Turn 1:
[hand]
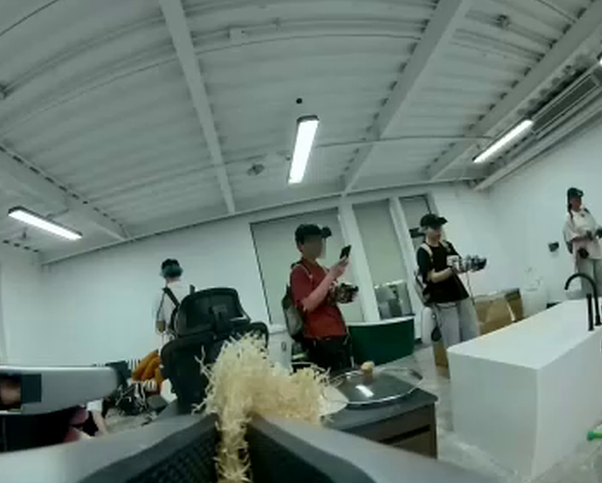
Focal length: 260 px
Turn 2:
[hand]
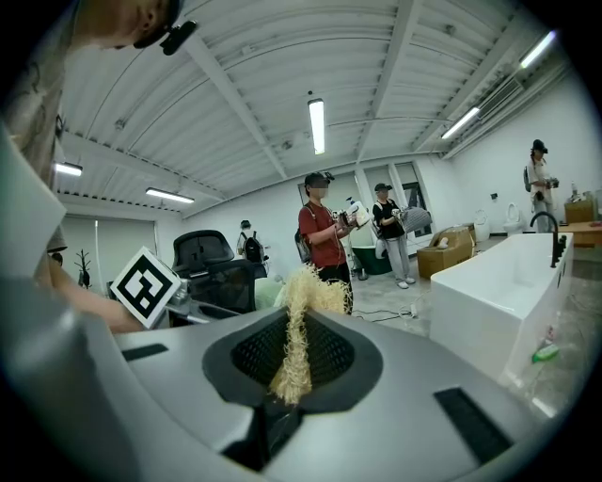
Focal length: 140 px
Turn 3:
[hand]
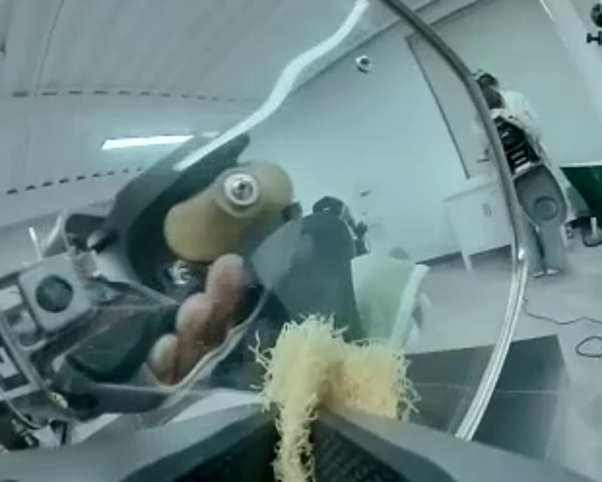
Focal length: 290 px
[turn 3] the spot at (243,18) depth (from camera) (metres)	2.2
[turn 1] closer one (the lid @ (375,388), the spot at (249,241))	lid @ (375,388)
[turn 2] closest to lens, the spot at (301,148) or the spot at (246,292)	spot at (246,292)
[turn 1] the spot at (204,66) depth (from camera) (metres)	1.8
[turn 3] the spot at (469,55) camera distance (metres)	2.6
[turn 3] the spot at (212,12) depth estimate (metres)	2.0
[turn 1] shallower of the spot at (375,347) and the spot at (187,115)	spot at (187,115)
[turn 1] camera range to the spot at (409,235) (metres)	4.7
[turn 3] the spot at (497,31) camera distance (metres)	2.4
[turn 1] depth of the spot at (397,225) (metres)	4.7
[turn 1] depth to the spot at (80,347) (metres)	3.2
